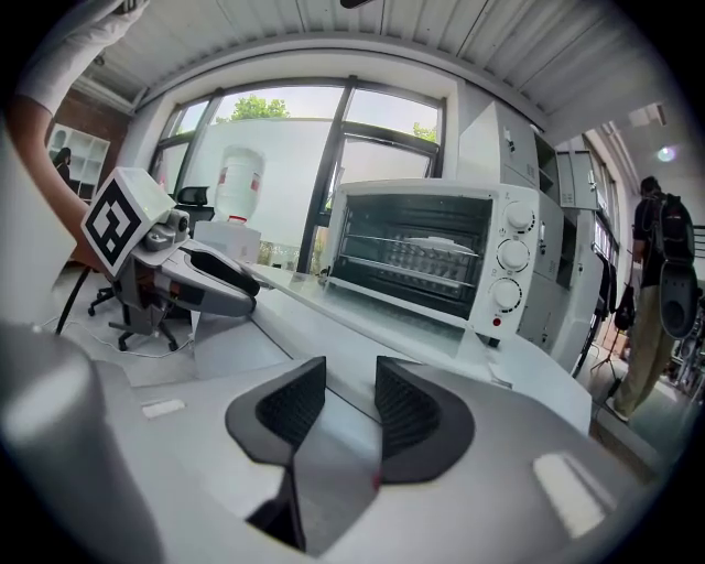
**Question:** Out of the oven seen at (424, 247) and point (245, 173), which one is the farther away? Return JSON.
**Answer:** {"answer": "point (245, 173)"}

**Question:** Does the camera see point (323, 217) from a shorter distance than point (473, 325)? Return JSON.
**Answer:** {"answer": false}

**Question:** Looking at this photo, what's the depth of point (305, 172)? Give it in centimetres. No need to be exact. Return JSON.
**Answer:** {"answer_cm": 125}

